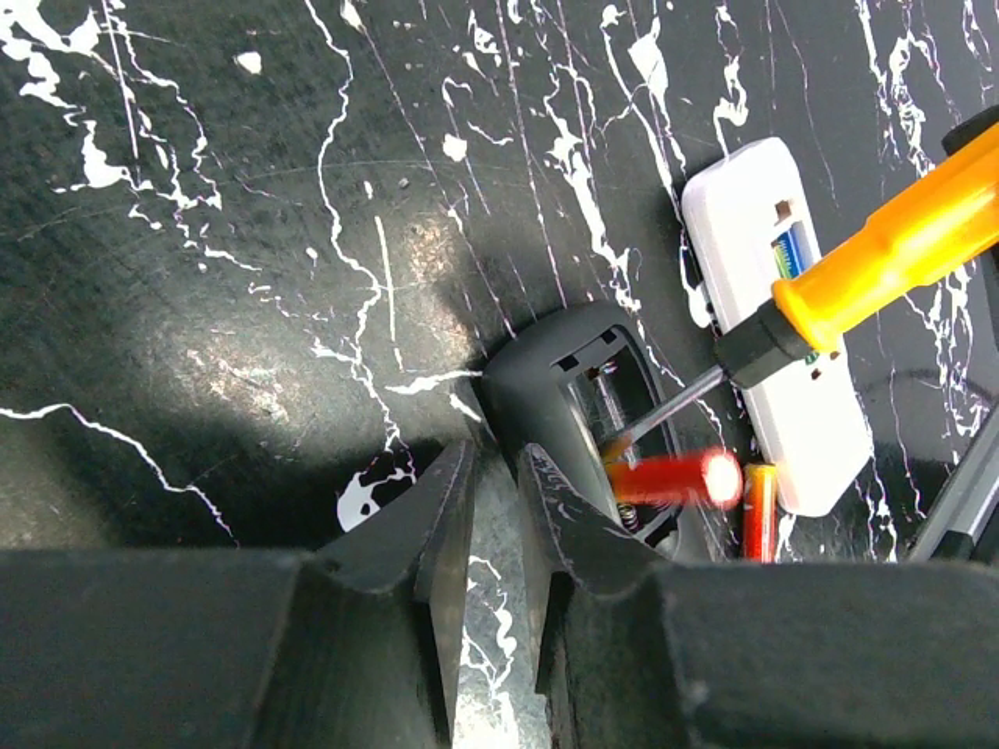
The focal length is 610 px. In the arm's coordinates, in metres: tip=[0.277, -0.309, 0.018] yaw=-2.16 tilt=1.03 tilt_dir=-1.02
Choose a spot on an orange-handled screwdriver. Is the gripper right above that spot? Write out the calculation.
Orange-handled screwdriver: at (938, 225)
Where the gripper would land: (476, 456)
Error right in the image ≈ 0.043 m
Error up in the image ≈ 0.047 m
Image right, in the arm's axes = (cos(yaw), sin(yaw)) = (cos(-2.16), sin(-2.16)) = (-0.556, -0.831)
Image up, in the arm's axes = (-sin(yaw), cos(yaw)) = (0.831, -0.556)
Move = error right × image right + error up × image up = 0.043 × (-0.556, -0.831) + 0.047 × (0.831, -0.556) = (0.015, -0.062) m
Goal = tip + move = (0.277, -0.309) + (0.015, -0.062) = (0.292, -0.371) m
Length of the move = √(0.015² + (-0.062)²) = 0.064 m
Lined up (within 0.02 m)? 0.064 ≥ 0.02, so no
